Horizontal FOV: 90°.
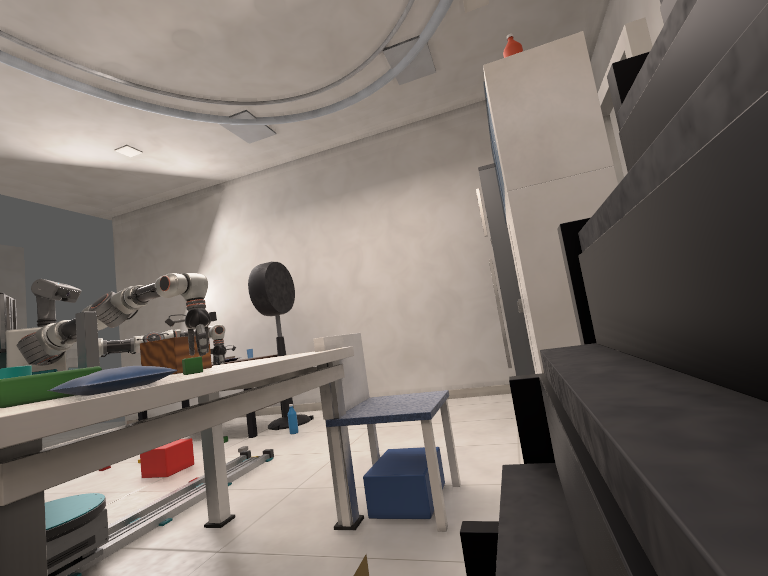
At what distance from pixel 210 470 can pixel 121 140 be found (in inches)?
144.20

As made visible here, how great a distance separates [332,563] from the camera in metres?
1.364

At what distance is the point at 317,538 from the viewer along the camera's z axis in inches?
61.20

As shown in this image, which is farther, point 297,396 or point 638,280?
point 297,396

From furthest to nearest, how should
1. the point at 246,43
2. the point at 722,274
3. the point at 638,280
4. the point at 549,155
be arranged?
the point at 246,43
the point at 549,155
the point at 638,280
the point at 722,274

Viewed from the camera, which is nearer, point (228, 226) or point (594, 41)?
point (594, 41)

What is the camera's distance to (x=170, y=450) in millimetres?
2756

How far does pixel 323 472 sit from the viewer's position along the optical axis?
233.1cm

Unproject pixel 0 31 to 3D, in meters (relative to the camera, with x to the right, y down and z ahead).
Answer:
(-2.515, -1.682, 2.515)

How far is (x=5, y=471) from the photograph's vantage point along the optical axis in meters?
0.572

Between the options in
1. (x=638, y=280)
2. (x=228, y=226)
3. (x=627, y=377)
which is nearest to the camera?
(x=627, y=377)

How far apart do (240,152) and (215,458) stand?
3684 millimetres

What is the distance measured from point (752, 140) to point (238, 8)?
3242mm

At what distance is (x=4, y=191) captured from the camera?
458.4 centimetres

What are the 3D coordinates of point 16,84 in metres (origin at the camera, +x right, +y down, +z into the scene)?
(-2.866, -1.587, 2.992)

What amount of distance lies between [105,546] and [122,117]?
138.65 inches

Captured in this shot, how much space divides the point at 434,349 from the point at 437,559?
287.9cm

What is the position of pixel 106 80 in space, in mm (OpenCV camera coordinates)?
(-2233, -1669, 3086)

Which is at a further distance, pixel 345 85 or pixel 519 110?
pixel 345 85

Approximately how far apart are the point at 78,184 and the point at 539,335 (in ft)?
18.110

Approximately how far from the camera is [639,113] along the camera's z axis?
2.173 feet

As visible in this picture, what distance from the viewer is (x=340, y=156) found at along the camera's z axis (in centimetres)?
465.4

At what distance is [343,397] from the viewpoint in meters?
1.713
